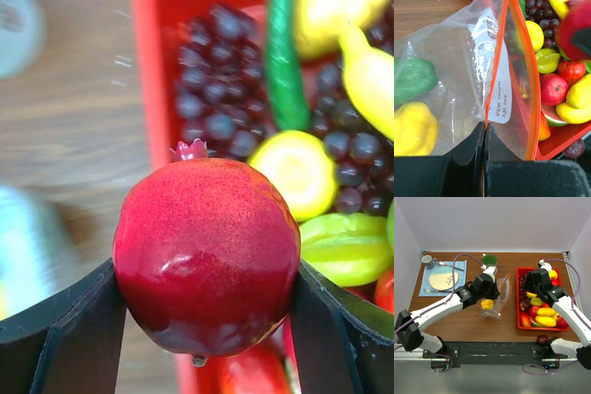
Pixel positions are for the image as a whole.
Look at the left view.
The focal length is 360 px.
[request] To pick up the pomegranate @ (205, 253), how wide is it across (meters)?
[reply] Approximately 0.072 meters
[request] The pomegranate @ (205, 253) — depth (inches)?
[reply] Approximately 4.2 inches
